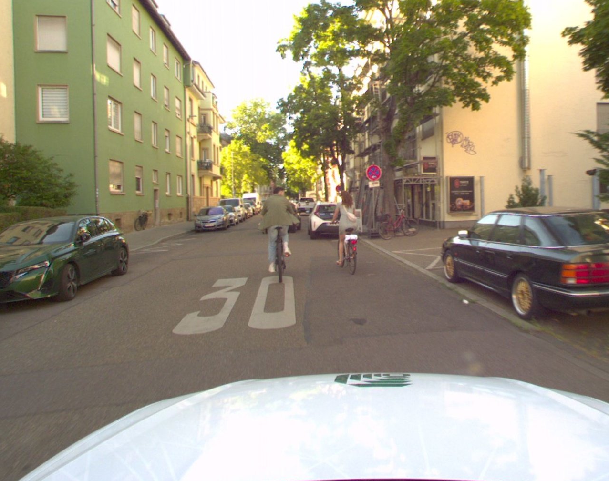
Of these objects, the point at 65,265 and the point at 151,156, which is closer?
the point at 65,265

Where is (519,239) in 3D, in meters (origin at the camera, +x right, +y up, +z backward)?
(2.92, 0.01, -5.91)

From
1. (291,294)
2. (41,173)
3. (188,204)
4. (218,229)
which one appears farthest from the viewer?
(188,204)

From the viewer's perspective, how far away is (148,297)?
26.7 ft

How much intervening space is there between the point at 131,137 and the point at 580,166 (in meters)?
22.8

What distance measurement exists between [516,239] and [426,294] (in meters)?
2.03

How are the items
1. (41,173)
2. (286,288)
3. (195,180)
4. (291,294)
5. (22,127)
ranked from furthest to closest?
(195,180)
(22,127)
(41,173)
(286,288)
(291,294)

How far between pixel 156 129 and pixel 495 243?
27.9 m

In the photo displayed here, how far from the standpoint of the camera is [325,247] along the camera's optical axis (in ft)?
50.5

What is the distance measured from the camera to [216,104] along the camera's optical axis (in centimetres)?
4968

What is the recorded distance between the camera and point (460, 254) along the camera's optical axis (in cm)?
791

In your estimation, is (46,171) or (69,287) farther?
(46,171)

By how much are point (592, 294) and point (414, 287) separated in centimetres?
357

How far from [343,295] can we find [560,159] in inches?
655

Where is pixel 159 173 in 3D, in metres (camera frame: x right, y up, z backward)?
(-8.93, 4.31, -30.73)

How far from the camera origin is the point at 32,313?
7549 mm

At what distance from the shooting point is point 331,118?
93.0 feet

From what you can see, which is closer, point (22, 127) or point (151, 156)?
point (22, 127)

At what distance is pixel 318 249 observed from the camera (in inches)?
583

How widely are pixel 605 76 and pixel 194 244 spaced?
566 inches

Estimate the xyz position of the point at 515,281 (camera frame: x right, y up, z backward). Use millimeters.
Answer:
(2854, -550, -5963)

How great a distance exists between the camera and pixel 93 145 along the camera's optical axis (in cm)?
2098

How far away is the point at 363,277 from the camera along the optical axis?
923 cm
